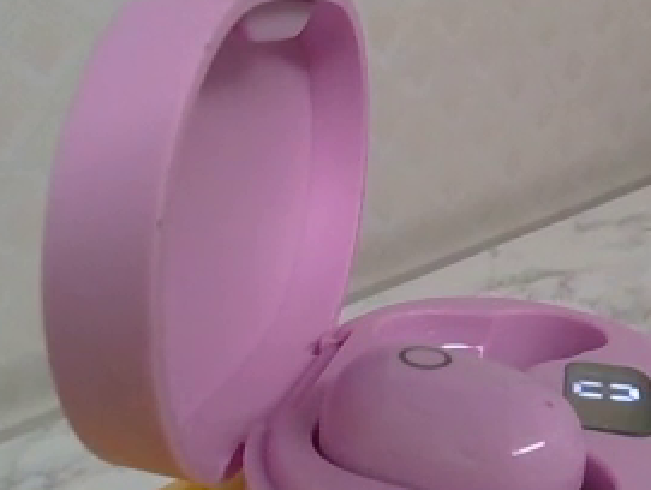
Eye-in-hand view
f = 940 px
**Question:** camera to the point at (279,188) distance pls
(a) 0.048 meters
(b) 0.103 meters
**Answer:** b

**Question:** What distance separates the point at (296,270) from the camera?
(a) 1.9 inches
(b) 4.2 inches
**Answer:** b

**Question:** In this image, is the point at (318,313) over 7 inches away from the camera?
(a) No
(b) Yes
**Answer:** a

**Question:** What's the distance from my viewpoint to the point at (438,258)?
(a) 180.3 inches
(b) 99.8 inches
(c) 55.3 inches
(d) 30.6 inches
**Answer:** d

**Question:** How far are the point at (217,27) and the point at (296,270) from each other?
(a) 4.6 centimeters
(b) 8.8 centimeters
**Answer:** a

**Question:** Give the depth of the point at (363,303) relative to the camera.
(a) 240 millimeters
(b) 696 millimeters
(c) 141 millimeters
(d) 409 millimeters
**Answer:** b

